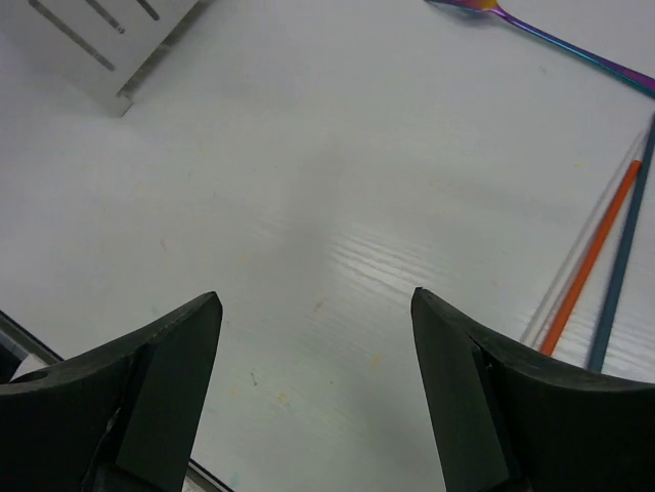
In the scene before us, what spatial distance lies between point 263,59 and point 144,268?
208 millimetres

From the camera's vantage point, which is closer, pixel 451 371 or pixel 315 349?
pixel 451 371

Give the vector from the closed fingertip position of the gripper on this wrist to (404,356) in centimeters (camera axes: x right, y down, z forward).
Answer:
(5.3, 4.8, 10.7)

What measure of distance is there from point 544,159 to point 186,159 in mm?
282

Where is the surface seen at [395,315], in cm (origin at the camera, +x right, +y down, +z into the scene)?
(4.3, 4.3, 26.4)

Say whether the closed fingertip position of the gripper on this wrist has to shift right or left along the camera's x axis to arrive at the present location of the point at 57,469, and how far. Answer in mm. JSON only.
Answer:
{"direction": "left", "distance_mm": 38}

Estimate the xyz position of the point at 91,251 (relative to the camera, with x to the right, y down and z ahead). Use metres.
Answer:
(-0.213, 0.002, 0.359)

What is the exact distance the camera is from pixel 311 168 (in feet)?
1.027

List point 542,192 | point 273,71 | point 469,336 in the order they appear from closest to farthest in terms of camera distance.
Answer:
point 469,336, point 542,192, point 273,71

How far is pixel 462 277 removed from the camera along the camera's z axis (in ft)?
0.846

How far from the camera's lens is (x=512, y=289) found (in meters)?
0.247

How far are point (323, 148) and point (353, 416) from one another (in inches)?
7.65

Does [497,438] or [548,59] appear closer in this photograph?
[497,438]

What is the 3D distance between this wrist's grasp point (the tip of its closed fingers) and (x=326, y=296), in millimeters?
134

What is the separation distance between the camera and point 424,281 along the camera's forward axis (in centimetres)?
26.5

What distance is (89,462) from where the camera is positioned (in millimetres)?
69

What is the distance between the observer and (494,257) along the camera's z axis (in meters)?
0.255

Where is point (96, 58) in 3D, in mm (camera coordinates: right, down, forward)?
(-201, -164, 346)

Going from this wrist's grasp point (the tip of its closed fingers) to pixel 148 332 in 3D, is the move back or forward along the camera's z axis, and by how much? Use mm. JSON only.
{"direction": "back", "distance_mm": 45}

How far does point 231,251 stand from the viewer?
31.5 cm

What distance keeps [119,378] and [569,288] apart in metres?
0.242

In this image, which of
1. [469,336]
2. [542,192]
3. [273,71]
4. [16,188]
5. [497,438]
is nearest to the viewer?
[497,438]

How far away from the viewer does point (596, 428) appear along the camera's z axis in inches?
1.96

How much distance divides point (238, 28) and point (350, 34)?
0.114 meters

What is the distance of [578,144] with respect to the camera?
258 mm

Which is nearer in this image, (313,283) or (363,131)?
(313,283)

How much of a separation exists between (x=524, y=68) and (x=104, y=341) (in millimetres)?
383
